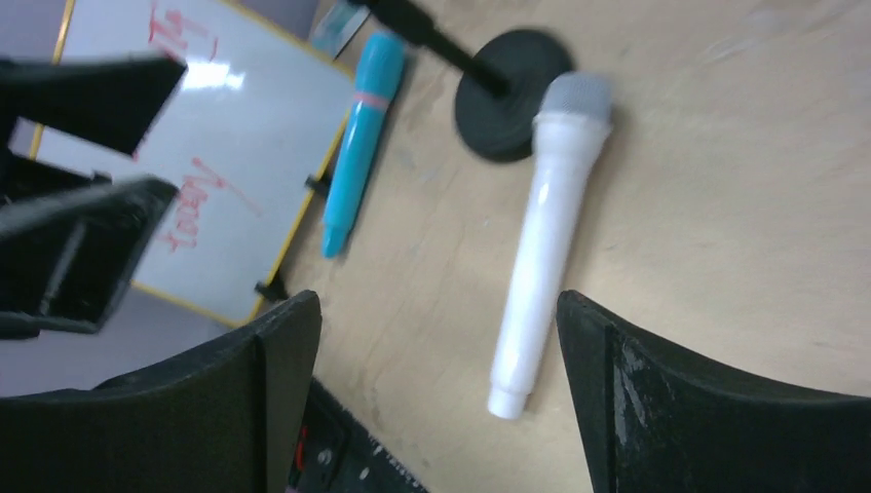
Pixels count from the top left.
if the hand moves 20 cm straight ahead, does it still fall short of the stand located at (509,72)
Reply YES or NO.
YES

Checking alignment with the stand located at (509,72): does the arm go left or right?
Going by the photo, right.

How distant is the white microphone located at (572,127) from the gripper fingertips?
That's about 18 cm.

